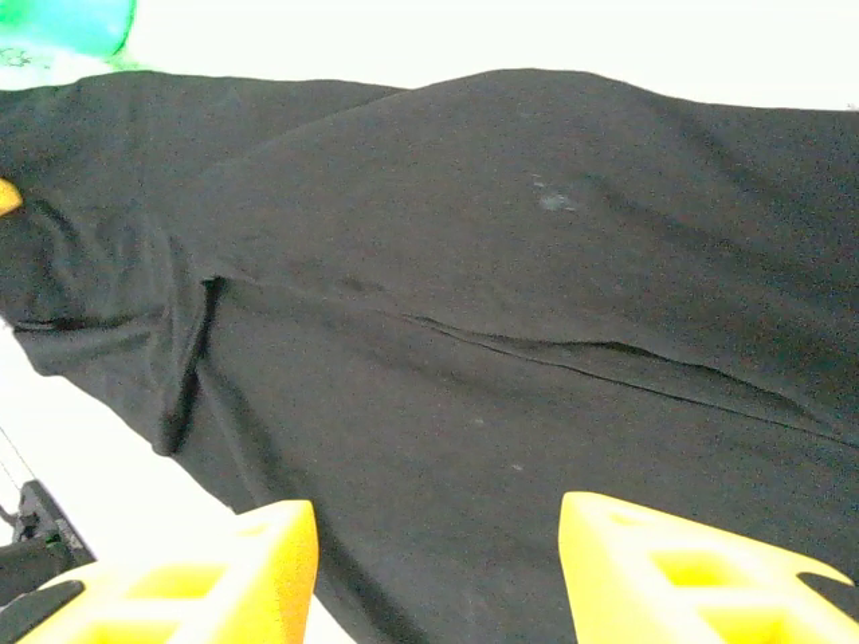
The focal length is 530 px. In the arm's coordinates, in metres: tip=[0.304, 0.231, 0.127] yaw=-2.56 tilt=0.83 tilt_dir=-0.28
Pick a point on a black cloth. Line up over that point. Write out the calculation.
Black cloth: at (436, 309)
Where the gripper would land: (619, 458)
Gap right in the picture ≈ -0.074 m
Gap up in the picture ≈ 0.061 m
Picture right, in the arm's axes = (cos(yaw), sin(yaw)) = (cos(-2.56), sin(-2.56)) = (-0.836, -0.549)
Picture up, in the arm's axes = (-sin(yaw), cos(yaw)) = (0.549, -0.836)
Move = gap right × picture right + gap up × picture up = -0.074 × (-0.836, -0.549) + 0.061 × (0.549, -0.836) = (0.095, -0.010) m
Target = tip + move = (0.304, 0.231) + (0.095, -0.010) = (0.399, 0.221) m
Distance to move = √(0.095² + (-0.010)²) = 0.096 m
Lined up before the move (within 0.02 m)? 0.096 ≥ 0.02, so no
